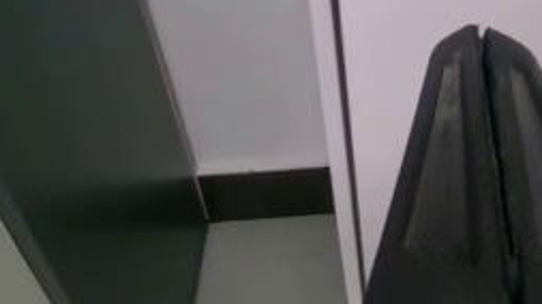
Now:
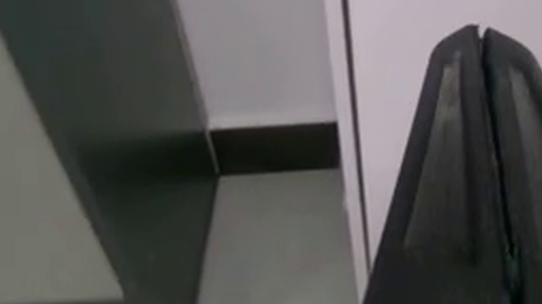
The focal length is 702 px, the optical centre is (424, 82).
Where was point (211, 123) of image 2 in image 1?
[199, 169]
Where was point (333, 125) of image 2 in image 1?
[327, 165]
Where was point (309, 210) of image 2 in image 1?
[307, 258]
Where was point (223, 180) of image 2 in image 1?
[213, 227]
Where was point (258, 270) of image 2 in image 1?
out of view
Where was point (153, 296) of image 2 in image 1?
out of view
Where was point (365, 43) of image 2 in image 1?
[367, 121]
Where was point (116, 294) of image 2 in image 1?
out of view
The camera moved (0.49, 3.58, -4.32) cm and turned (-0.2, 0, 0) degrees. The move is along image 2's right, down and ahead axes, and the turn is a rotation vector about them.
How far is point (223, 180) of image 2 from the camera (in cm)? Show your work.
Match in image 1: (213, 227)
Lens distortion: small
Without the rotation = (213, 227) rotated by (0.2, 0, 0) degrees = (213, 224)
Shift in y = 224 - 180 = 44 px
Pixels from centre = 224 - 82 = 142 px
Depth = (focal length * move down - pixels from centre * move ahead) / shift = (702 * 3.58 - 142 * (-4.32)) / 44 = (2513.16 - (-613.44)) / 44 = 3126.6 / 44 = 71.1 cm
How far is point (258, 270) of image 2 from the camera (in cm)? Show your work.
Match in image 1: out of view, so can't triangulate
Estimated depth ~ 63.5 cm
